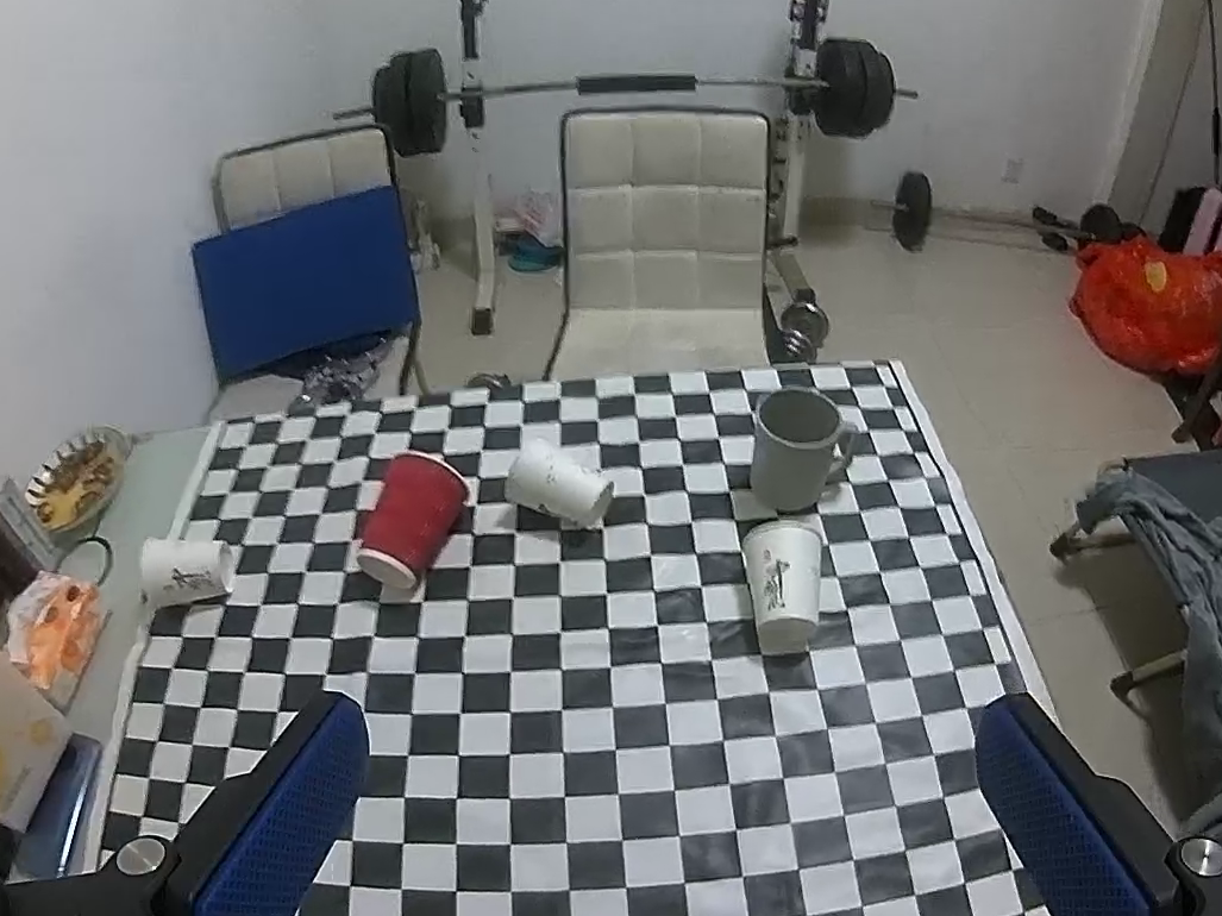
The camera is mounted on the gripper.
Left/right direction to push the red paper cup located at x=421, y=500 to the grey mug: right.
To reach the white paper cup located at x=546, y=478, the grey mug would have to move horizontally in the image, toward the left.
